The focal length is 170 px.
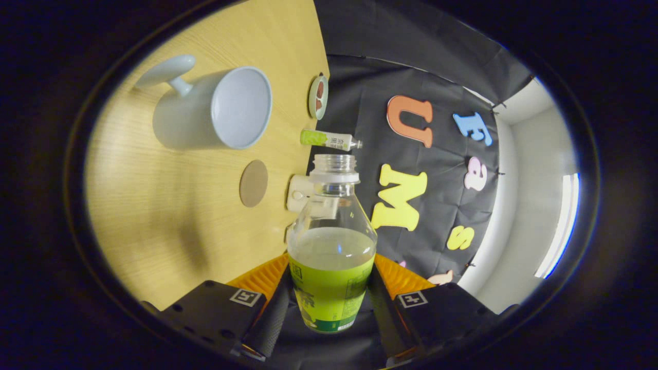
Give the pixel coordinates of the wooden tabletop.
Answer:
(169, 216)

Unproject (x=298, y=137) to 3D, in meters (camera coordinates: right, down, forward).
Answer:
(-0.118, -0.198, 0.530)

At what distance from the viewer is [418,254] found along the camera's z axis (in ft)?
2.738

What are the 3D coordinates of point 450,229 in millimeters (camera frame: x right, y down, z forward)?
(739, 300, 828)

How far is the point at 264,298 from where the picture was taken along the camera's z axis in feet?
0.217

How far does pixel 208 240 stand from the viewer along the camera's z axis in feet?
0.650

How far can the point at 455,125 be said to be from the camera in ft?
2.387

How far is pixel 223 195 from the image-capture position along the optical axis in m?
0.241

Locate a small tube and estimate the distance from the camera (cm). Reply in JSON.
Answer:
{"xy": [329, 139], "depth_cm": 50.5}

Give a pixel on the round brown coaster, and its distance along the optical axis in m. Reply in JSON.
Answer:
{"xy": [253, 183], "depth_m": 0.331}

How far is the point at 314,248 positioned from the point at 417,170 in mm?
820

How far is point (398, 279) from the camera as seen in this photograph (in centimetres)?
9.1

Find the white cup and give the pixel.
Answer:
(216, 110)

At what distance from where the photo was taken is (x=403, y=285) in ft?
0.270

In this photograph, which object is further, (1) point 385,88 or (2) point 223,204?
(1) point 385,88

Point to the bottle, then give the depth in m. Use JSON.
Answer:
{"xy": [331, 246], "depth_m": 0.096}

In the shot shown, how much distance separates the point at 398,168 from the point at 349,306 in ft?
2.507

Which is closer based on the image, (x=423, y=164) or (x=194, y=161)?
(x=194, y=161)

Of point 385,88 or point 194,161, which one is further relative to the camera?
point 385,88

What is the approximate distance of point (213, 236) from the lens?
21.2 cm

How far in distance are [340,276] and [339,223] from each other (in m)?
0.041

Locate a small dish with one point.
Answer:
(318, 96)

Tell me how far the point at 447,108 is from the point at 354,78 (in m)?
0.595
